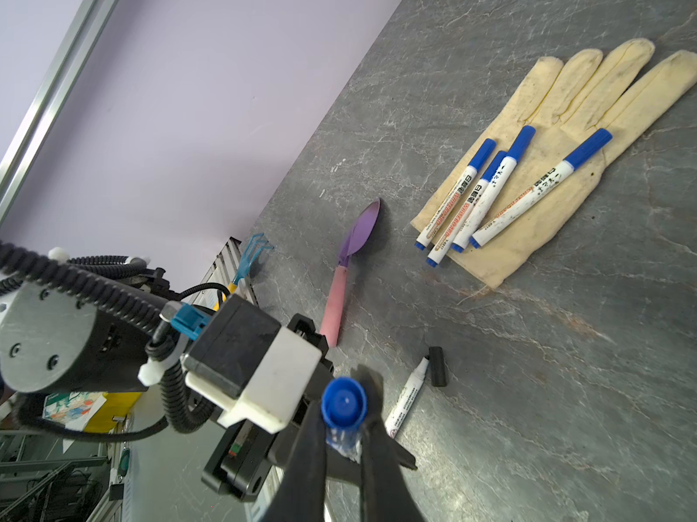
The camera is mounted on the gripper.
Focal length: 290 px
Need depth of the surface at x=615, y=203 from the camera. Around 0.251 metres
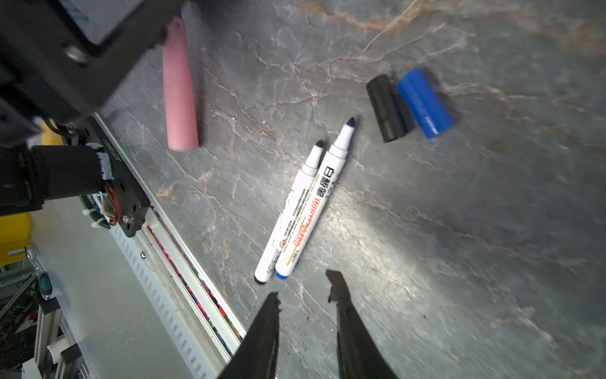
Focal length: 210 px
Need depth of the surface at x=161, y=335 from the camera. Around 0.294 metres
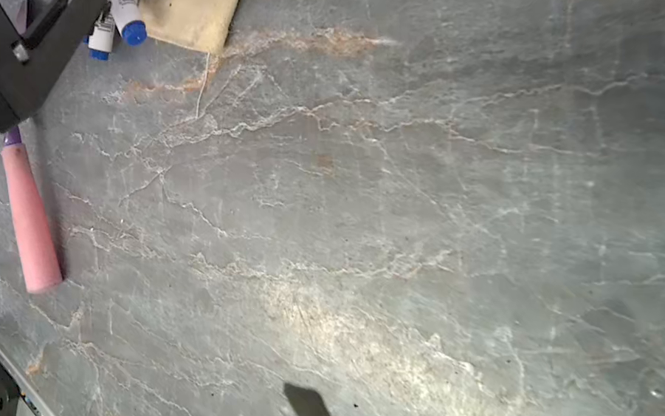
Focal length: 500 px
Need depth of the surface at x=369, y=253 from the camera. Around 0.223 metres
